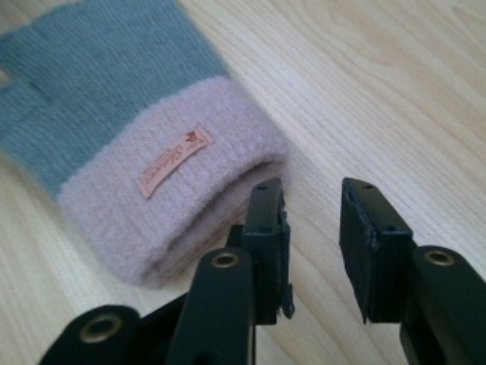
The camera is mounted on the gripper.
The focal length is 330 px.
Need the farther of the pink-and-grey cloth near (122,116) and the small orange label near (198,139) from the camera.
the pink-and-grey cloth
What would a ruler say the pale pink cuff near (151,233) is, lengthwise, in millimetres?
78 millimetres
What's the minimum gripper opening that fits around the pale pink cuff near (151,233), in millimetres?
54 millimetres
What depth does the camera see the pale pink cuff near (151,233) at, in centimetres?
10.9 centimetres
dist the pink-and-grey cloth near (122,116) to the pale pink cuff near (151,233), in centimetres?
7.5 centimetres
